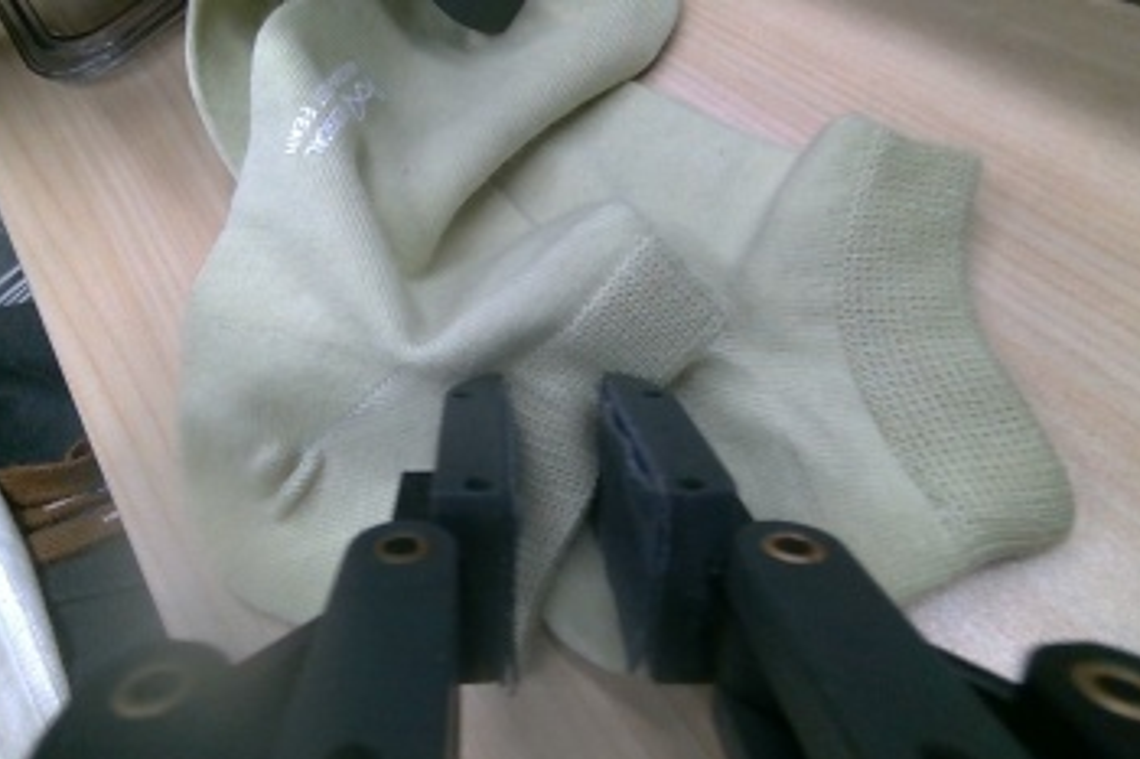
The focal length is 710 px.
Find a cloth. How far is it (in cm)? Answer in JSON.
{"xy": [503, 216], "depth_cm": 13.9}
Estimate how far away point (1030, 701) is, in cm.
5.2
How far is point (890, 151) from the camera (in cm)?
11.6
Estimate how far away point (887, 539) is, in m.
0.096
